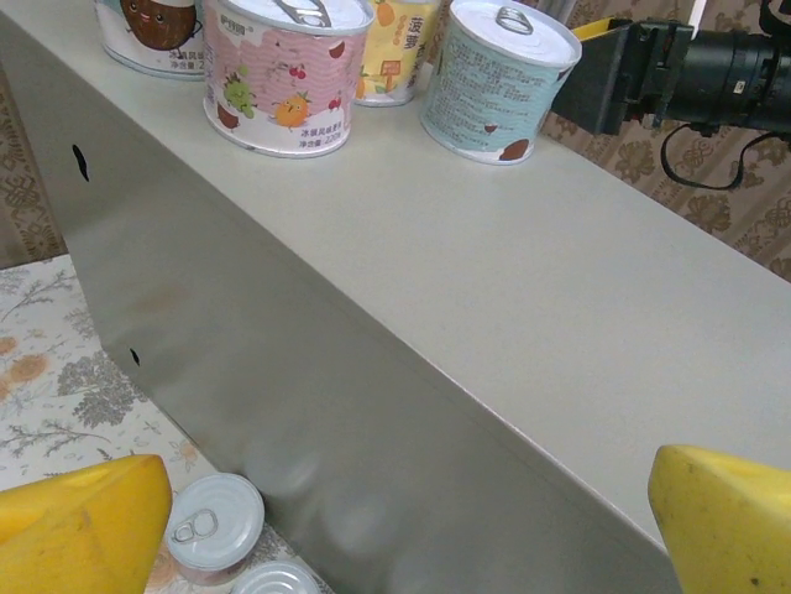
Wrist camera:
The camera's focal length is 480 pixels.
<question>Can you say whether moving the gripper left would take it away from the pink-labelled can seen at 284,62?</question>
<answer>No</answer>
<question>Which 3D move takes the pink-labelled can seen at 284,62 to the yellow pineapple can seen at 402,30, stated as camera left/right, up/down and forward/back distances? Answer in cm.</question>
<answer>4.9 cm to the right, 4.4 cm up, 5.5 cm forward</answer>
